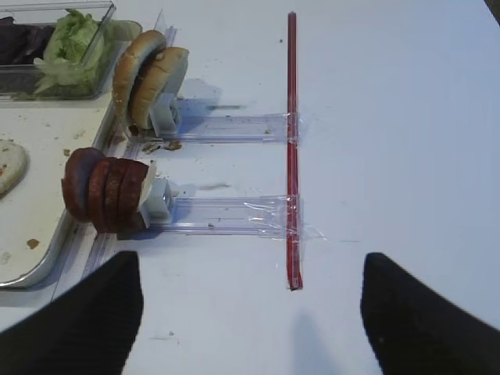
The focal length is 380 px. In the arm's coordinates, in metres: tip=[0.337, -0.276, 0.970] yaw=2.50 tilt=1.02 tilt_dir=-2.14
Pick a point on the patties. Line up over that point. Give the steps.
Patties: pixel (102, 192)
Spot straight below the gripper: (277, 373)
Offset right in the picture ≈ -0.117 m
Offset up in the picture ≈ 0.108 m
Picture right, in the arm's axes = (cos(yaw), sin(yaw)) = (cos(2.50), sin(2.50)) = (-0.801, 0.598)
Picture up, in the arm's axes = (-sin(yaw), cos(yaw)) = (-0.598, -0.801)
Move = offset right * picture right + offset up * picture up = -0.117 * (-0.801, 0.598) + 0.108 * (-0.598, -0.801) = (0.029, -0.156) m
New position = tip + move = (0.337, -0.276) + (0.029, -0.156) = (0.366, -0.432) m
Length of the move = sqrt(0.029^2 + (-0.156)^2) = 0.159 m
Lined up before moving (within 0.02 m)? 0.159 >= 0.02, so no
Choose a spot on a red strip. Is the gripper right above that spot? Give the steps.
Red strip: pixel (292, 148)
Spot straight below the gripper: (277, 373)
Offset right in the picture ≈ 0.022 m
Offset up in the picture ≈ 0.188 m
Picture right, in the arm's axes = (cos(yaw), sin(yaw)) = (cos(2.50), sin(2.50)) = (-0.801, 0.598)
Picture up, in the arm's axes = (-sin(yaw), cos(yaw)) = (-0.598, -0.801)
Move = offset right * picture right + offset up * picture up = 0.022 * (-0.801, 0.598) + 0.188 * (-0.598, -0.801) = (-0.130, -0.137) m
New position = tip + move = (0.337, -0.276) + (-0.130, -0.137) = (0.207, -0.413) m
Length of the move = sqrt((-0.130)^2 + (-0.137)^2) = 0.189 m
Lined up (within 0.02 m)? 0.189 >= 0.02, so no
